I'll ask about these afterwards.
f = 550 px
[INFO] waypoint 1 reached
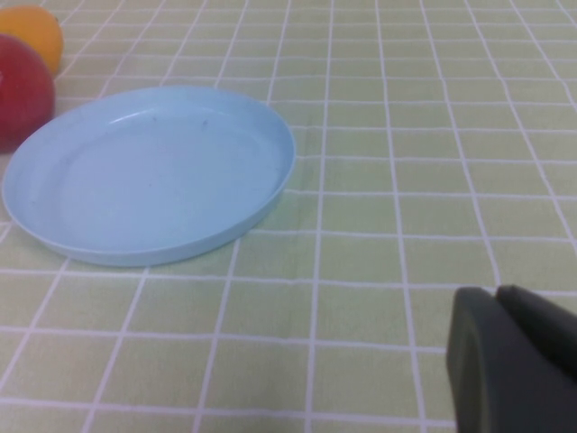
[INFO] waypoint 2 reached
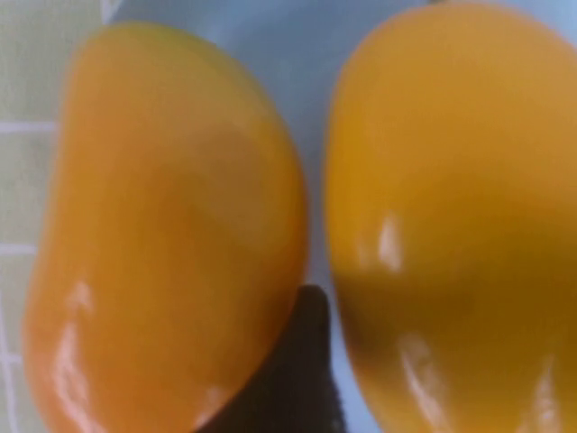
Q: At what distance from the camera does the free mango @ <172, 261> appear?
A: 12.0 cm.
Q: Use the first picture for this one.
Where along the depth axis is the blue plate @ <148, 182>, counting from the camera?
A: 39.0 cm.
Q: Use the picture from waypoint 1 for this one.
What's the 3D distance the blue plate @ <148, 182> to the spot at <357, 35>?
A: 32.1 cm.
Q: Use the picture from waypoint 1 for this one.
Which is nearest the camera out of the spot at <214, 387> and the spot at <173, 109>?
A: The spot at <214, 387>.
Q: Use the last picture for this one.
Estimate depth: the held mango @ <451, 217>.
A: 10.3 cm.
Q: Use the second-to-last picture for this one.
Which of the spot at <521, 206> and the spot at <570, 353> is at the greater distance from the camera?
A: The spot at <521, 206>.
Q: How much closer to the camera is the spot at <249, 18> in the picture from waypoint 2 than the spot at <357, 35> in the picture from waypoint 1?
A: 44.0 cm.
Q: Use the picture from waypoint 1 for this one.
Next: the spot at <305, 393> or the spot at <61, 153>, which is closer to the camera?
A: The spot at <305, 393>.
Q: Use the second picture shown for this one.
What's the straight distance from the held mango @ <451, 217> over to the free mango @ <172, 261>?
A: 5.9 cm.
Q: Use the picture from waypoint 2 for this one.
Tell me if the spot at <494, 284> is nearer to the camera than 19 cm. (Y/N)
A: Y.
